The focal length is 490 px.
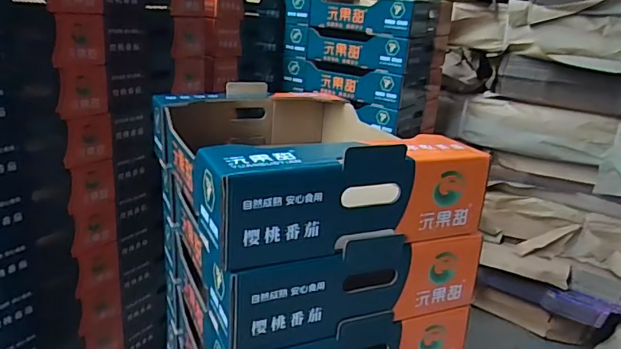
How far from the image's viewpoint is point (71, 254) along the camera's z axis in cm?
95.0

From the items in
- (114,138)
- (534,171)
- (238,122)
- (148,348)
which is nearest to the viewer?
(238,122)

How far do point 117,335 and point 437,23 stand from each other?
1094 millimetres

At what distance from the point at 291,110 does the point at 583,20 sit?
0.971 meters

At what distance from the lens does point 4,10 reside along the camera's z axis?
737 mm

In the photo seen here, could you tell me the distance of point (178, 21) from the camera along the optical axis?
108.0 centimetres

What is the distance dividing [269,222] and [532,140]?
1.145 meters

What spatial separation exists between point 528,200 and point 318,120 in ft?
3.022

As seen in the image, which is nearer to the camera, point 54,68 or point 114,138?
point 54,68

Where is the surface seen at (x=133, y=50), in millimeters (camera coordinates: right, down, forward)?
(-361, -253, 1003)

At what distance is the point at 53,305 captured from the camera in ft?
3.074

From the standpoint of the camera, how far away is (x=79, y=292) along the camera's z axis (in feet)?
3.216

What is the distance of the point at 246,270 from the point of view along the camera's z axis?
431mm

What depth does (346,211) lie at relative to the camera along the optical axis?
1.501 feet

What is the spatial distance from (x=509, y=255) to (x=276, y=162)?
1.291 m

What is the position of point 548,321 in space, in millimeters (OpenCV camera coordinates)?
(750, 462, 1544)

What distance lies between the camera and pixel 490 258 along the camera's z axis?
1.534 meters

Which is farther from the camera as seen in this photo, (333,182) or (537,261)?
(537,261)

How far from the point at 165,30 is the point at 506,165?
1.045m

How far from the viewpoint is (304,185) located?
0.431 meters

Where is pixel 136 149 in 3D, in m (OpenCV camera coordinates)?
(-0.378, -0.054, 1.068)

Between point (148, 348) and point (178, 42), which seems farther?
point (148, 348)

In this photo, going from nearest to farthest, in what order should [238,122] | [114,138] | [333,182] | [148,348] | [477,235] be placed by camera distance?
[333,182], [477,235], [238,122], [114,138], [148,348]
